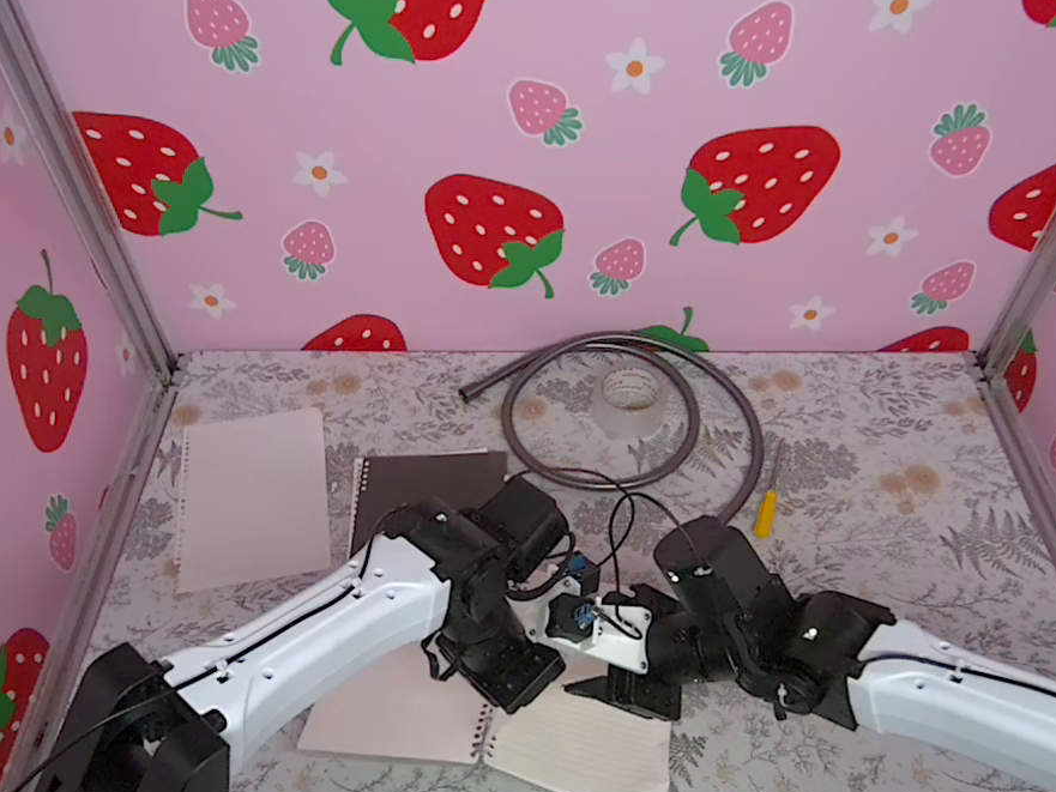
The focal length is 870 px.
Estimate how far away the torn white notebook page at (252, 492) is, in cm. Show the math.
Real size ≈ 18.0 cm
Edge pixels: (180, 495), (325, 490)
Apparent size = √((325 − 180)² + (495 − 490)²) = 145 px
Distance from the camera = focal length × real size ÷ apparent size = 870 × 18.0 ÷ 145 = 108.0 cm
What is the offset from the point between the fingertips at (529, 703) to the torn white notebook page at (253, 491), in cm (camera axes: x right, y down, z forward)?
-34.7, -18.0, 28.5
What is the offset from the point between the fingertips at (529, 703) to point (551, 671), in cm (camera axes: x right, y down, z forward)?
1.9, -5.4, -9.1
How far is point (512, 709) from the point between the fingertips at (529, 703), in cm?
10.9
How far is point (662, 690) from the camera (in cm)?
71.6
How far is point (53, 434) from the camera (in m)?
1.01
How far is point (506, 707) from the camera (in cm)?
70.4
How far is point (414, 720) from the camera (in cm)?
85.9
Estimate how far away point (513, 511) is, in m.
0.68
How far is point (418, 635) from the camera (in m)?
0.58
